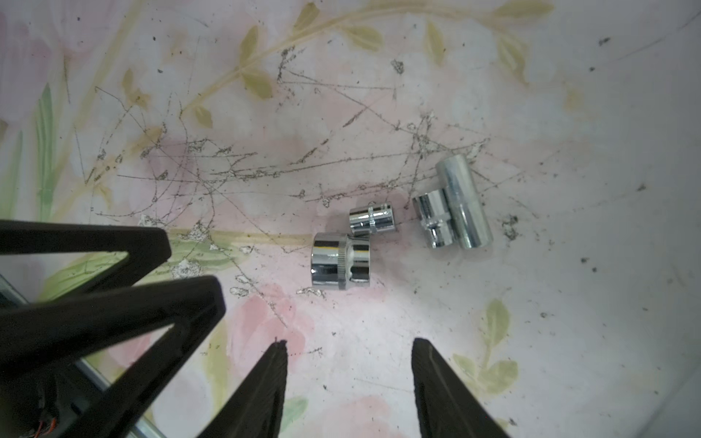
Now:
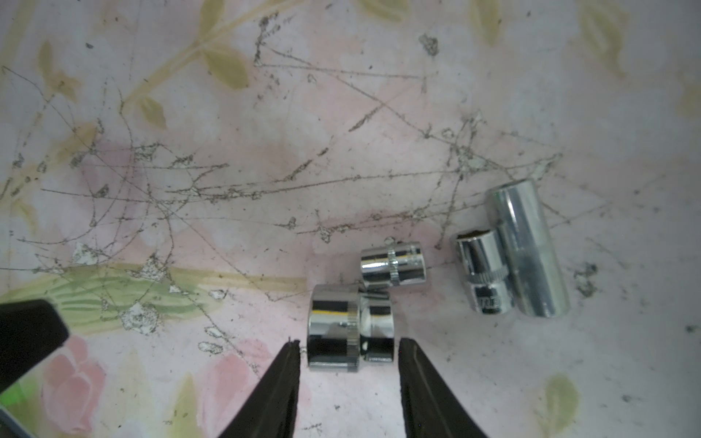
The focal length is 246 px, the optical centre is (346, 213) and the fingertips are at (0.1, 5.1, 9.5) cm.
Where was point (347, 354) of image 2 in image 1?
[338, 276]
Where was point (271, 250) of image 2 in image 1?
[286, 214]
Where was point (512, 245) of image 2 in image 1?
[453, 200]
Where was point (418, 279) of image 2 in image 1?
[389, 227]
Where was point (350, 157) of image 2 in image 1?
[344, 145]
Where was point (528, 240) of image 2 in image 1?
[460, 193]
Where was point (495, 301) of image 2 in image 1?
[440, 236]
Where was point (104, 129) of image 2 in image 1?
[167, 129]
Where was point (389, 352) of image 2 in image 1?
[366, 275]
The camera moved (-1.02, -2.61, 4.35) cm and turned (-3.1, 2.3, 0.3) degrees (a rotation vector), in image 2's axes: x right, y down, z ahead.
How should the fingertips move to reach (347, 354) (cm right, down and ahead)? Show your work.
Same point in image 1: (338, 276)
Lens distortion: small
With the camera's turn undone = (338, 276) rotated by (3.1, -2.3, -0.3) degrees = (329, 262)
Parallax in y = 262 - 354 = -92 px
Pixels from centre = 262 - 213 = 49 px
Depth = (focal length × move down - pixels from centre × move ahead) / parallax = (246 × (-2.61) - 49 × 4.35) / (-92) = (-642.06 - 213.15) / (-92) = -855.21 / (-92) = 9.3 cm
Right of the camera ≈ 0.0 cm
Down from the camera ≈ 5.0 cm
From the fingertips = (right, down, depth) - fingertips = (0.0, 5.0, 9.3) - (0.1, 5.1, 9.5) = (-0.1, -0.1, -0.2) cm
Between the fingers? yes
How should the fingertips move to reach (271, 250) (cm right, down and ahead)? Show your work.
Same point in image 1: (286, 214)
Lens distortion: small
With the camera's turn undone = (286, 214) rotated by (3.1, -2.3, -0.3) degrees = (275, 201)
Parallax in y = 201 - 250 = -49 px
Pixels from centre = 201 - 213 = -12 px
Depth = (focal length × move down - pixels from centre × move ahead) / parallax = (246 × (-2.61) - (-12) × 4.35) / (-49) = (-642.06 - (-52.2)) / (-49) = -589.86 / (-49) = 12.0 cm
Right of the camera ≈ -3.7 cm
Down from the camera ≈ 1.6 cm
From the fingertips = (right, down, depth) - fingertips = (-3.7, 1.6, 12.0) - (0.1, 5.1, 9.5) = (-3.8, -3.5, 2.5) cm
Between the fingers? no
